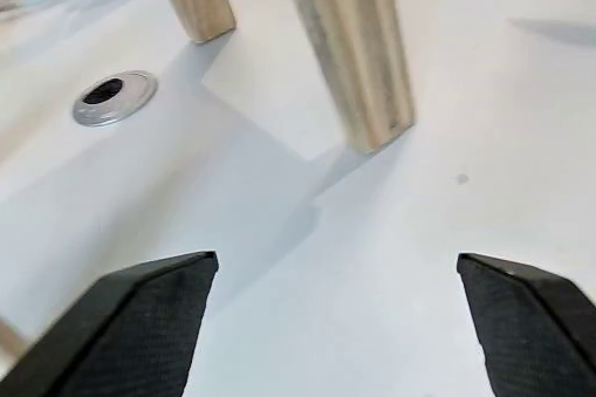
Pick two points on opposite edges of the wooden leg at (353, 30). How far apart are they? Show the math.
Real size ≈ 4.0 cm
Edge pixels: (313, 44), (396, 16)
Apparent size = √((396 − 313)² + (44 − 16)²) = 88 px
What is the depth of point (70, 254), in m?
0.187
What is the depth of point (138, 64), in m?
0.289
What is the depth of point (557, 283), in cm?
6.8
